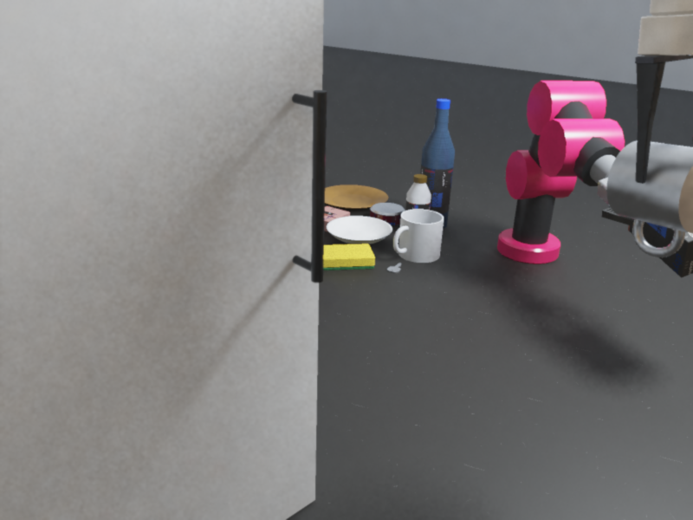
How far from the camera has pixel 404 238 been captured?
4.400 feet

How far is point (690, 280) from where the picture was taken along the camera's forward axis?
1.307 metres

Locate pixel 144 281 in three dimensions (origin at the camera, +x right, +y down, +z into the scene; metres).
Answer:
(-0.152, 0.016, 0.473)

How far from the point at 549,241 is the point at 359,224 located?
0.432 metres

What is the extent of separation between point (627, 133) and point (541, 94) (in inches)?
62.99

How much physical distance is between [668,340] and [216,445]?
0.840 meters

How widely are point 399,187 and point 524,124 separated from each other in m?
1.112

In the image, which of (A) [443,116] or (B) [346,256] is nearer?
(B) [346,256]

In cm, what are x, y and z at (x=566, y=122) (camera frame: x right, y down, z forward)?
(38.3, -24.0, 110.0)

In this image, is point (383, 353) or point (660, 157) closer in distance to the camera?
point (660, 157)

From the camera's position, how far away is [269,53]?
1.592 feet

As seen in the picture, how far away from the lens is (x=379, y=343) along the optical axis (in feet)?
3.415

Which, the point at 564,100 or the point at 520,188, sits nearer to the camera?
the point at 564,100

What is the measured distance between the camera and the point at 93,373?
1.535 ft

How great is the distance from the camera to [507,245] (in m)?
1.367

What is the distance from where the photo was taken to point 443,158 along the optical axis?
56.99 inches

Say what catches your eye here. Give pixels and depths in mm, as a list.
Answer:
- bowl (359, 230): 1489 mm
- bottle (439, 161): 1450 mm
- mug (656, 194): 608 mm
- plate (353, 196): 1716 mm

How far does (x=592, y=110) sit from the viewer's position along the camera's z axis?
3.889ft
